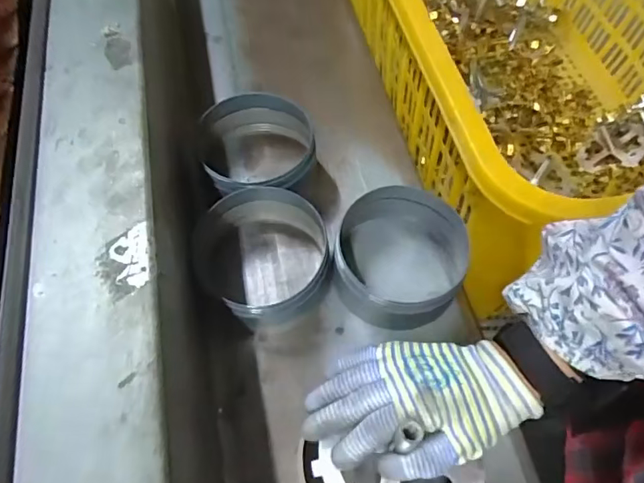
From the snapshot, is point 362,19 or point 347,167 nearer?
point 347,167

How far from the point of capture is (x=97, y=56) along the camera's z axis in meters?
0.447

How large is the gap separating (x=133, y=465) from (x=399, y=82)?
628 millimetres

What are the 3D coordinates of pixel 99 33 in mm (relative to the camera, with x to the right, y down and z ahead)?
(-210, -196, 460)

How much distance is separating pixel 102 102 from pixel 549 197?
388mm

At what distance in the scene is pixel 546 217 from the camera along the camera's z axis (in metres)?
0.415

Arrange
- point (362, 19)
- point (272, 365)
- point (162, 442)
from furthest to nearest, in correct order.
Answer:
point (362, 19)
point (272, 365)
point (162, 442)

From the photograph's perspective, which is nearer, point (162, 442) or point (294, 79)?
point (162, 442)

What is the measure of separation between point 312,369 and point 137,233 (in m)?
0.224

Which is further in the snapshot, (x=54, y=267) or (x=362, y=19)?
(x=362, y=19)

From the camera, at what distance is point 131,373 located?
0.979ft

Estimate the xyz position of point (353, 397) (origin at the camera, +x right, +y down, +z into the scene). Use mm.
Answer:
(23, 114, 354)

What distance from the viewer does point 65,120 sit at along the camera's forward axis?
0.402 meters

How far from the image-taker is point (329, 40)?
0.761 m

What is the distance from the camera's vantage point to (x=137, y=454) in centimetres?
27.7

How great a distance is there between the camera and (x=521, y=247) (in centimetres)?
56.8

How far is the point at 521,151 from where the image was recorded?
0.910 m

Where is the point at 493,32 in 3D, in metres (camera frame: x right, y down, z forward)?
(0.371, -0.453, 1.056)

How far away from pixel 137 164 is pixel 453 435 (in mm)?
305

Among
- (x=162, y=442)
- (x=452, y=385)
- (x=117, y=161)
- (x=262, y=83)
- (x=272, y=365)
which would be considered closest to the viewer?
(x=162, y=442)

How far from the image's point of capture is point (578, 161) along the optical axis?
3.067 ft

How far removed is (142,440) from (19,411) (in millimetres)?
76

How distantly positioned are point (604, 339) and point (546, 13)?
0.977m
